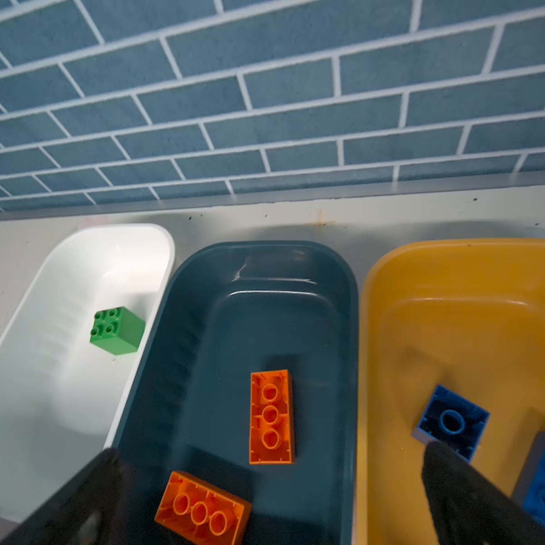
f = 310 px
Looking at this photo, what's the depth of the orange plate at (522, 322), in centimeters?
approx. 25 centimeters
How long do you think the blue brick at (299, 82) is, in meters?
approx. 0.08 meters
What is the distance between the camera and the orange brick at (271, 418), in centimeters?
approx. 25 centimeters
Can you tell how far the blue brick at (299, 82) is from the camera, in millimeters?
approx. 298 millimeters
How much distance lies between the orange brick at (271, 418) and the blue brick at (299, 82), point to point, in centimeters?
approx. 29 centimeters
